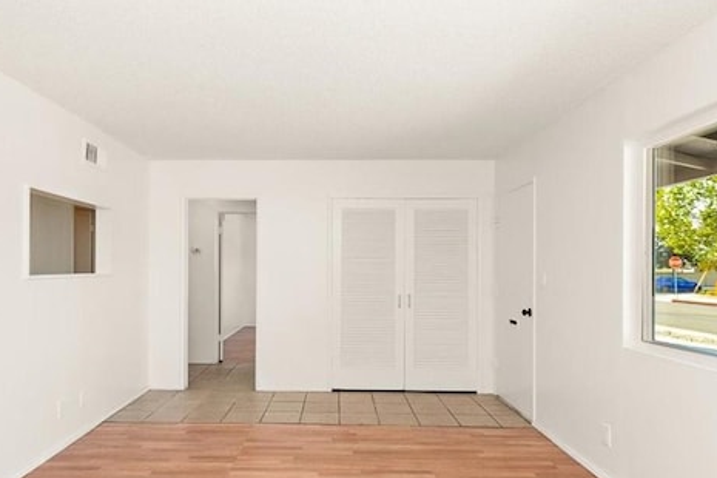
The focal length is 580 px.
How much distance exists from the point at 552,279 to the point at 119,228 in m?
3.67

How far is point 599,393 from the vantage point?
365 cm

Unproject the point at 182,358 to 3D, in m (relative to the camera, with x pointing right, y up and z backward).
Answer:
(-1.83, -1.24, -5.88)

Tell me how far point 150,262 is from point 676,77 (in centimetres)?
486

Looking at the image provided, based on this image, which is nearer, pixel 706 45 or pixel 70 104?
pixel 706 45

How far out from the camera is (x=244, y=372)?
6.92 meters

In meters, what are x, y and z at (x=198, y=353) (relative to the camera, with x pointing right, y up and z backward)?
(-2.11, -1.51, -7.45)

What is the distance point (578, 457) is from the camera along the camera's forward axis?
3.87m

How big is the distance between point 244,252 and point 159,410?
7542 mm

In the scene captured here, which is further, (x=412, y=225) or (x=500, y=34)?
(x=412, y=225)

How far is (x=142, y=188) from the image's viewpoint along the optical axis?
5738mm

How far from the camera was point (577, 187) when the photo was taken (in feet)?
13.2

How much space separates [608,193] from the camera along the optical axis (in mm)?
3571

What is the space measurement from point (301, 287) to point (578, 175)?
3008mm

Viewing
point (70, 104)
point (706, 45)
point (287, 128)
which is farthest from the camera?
point (287, 128)

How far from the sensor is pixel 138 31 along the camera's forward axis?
2685 mm

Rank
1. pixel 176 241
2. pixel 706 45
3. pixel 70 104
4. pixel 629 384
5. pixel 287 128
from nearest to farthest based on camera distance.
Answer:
pixel 706 45
pixel 629 384
pixel 70 104
pixel 287 128
pixel 176 241

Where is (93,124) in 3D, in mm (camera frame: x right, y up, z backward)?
(-2083, 901, -4452)

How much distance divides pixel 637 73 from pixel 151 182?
180 inches

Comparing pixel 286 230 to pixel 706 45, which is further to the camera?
pixel 286 230

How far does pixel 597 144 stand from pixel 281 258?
3.30 metres

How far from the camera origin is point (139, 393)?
555 centimetres

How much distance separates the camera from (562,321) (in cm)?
423
